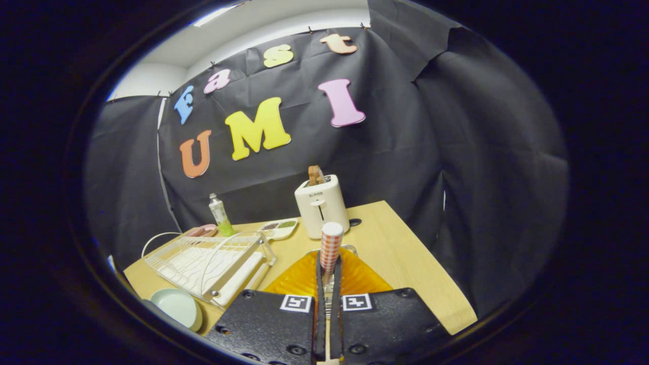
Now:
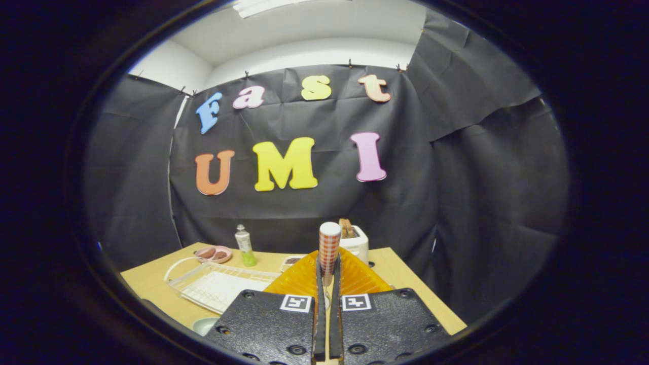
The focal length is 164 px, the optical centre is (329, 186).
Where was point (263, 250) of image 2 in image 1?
[248, 220]
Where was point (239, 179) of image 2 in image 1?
[217, 153]
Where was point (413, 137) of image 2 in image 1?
[390, 79]
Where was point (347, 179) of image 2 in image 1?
[321, 127]
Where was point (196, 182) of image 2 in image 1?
[183, 168]
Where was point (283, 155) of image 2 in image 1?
[253, 119]
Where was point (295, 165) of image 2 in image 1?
[266, 125]
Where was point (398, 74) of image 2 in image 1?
[363, 30]
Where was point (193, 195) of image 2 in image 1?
[183, 182]
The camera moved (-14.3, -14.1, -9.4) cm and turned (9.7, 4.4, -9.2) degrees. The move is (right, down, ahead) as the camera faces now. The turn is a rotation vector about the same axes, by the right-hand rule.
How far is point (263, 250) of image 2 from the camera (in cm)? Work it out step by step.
In image 1: (248, 220)
Lens distortion: too large to triangulate
Estimated depth ≈ 80.1 cm
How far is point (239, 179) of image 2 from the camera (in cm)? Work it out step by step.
In image 1: (217, 153)
Lens distortion: too large to triangulate
Estimated depth ≈ 81.9 cm
